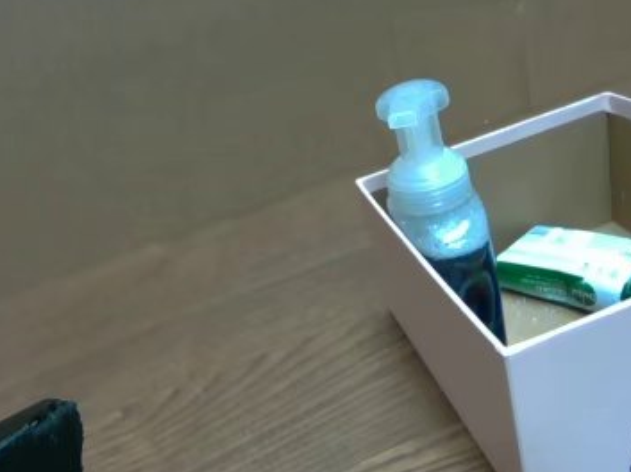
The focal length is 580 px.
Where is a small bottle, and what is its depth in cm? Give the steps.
Pixel: (435, 206)
Endpoints: (400, 229), (482, 203)
Span in pixels = sqrt((482 - 400)^2 + (229 - 203)^2) = 86 px
Physical span: about 4.2 cm
Depth = focal length * physical span / span in pixels = 580 * 4.2 / 86 = 28.3 cm
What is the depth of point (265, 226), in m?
0.58
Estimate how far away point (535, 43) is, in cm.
63.4
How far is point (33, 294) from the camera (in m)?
0.57
